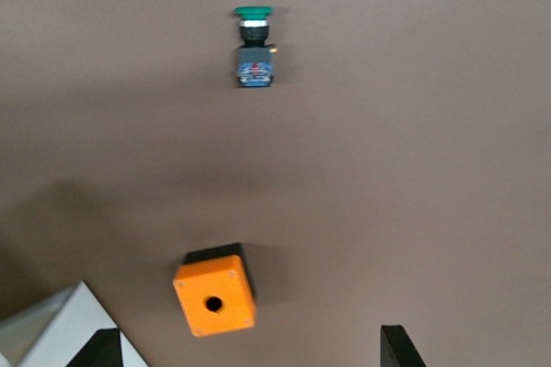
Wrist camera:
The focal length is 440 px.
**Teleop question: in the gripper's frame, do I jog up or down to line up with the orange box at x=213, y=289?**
It's down in the gripper's frame.

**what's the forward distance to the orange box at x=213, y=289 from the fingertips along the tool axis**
Approx. 314 millimetres.

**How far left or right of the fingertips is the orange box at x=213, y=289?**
That's 60 millimetres to the left.

